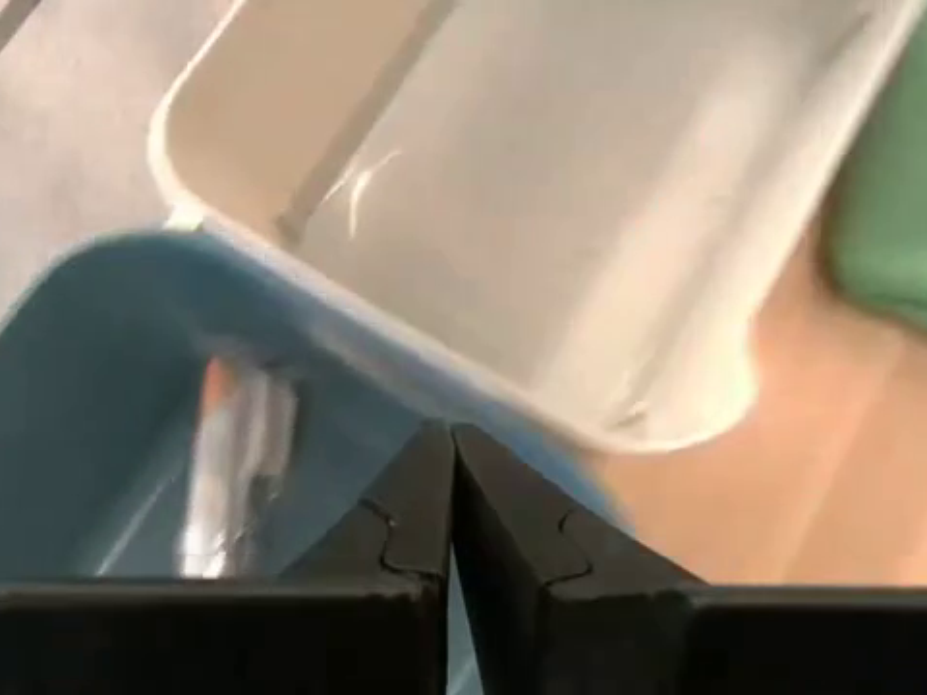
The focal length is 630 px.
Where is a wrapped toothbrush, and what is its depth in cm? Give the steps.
Position in the image: (236, 473)
Edges: (192, 462), (282, 476)
Span in pixels = sqrt((282 - 192)^2 + (476 - 462)^2) = 91 px
Actual span ≈ 2.7 cm
Distance = focal length * actual span / span in pixels = 630 * 2.7 / 91 = 18.7 cm
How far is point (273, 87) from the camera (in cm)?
16.3
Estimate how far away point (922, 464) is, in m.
0.172
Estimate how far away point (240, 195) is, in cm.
16.5
